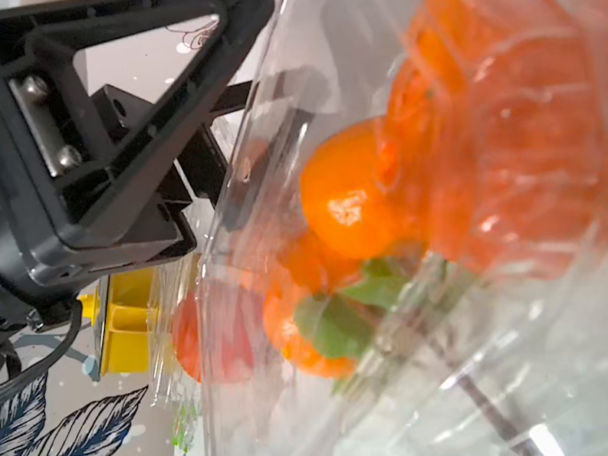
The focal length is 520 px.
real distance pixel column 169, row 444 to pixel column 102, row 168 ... 801 millimetres.
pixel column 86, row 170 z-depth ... 130 millimetres.
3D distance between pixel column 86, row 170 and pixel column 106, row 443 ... 790 millimetres.
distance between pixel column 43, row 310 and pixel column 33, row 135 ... 91 millimetres.
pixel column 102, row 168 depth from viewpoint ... 131 millimetres.
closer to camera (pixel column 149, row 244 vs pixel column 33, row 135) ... Pixel column 33, row 135.
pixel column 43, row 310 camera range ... 196 millimetres.
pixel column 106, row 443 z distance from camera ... 799 millimetres.
